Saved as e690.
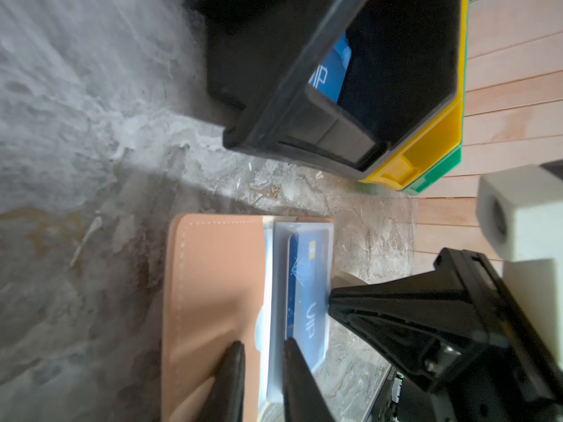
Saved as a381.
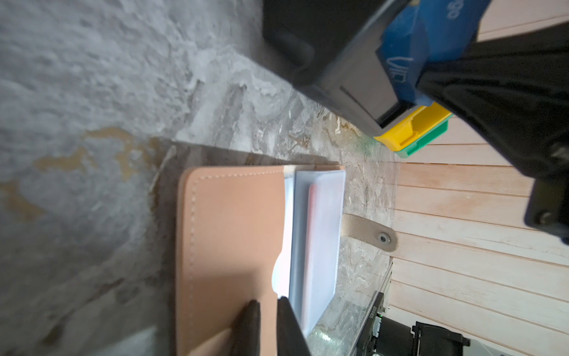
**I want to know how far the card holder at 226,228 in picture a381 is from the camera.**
Roughly 7.5cm from the viewpoint.

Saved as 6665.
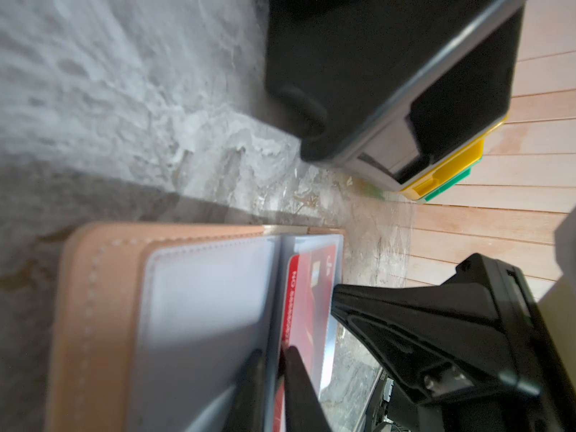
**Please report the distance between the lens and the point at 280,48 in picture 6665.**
Close to 8.7cm.

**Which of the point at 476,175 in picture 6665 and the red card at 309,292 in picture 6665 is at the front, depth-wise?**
The red card at 309,292 in picture 6665 is closest.

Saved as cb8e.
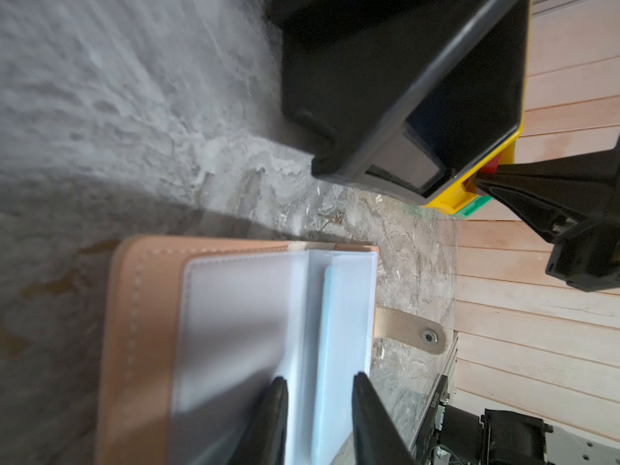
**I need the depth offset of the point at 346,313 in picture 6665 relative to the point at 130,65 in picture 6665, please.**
Looks like 9.1cm.

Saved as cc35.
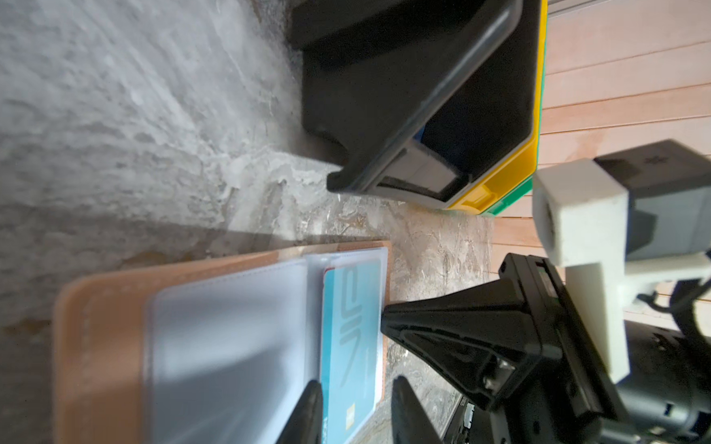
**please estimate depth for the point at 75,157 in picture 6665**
I'd say 4.5cm.

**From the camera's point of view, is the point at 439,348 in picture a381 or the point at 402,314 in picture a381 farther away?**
I think the point at 402,314 in picture a381.

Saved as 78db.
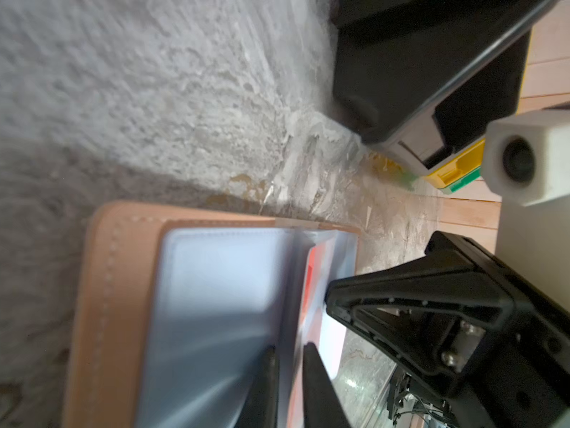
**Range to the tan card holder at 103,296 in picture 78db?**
4.9cm or so.

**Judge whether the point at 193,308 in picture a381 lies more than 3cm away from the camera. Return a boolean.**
True

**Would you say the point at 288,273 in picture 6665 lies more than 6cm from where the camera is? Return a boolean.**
True

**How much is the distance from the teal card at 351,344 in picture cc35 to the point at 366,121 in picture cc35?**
Around 10.1cm, point to point.

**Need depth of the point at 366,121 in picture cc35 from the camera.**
Somewhere near 9.9cm.

